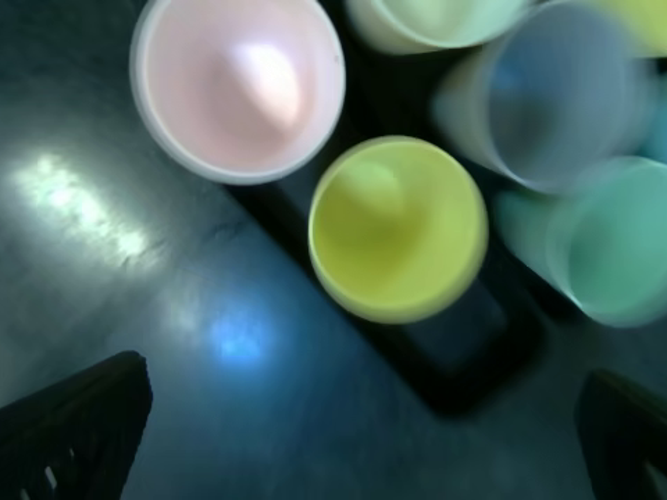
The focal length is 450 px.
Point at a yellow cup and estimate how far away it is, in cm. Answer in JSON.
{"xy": [371, 270], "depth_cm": 20.7}
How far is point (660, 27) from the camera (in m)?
0.246
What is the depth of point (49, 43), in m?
0.221
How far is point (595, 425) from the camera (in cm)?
9.1
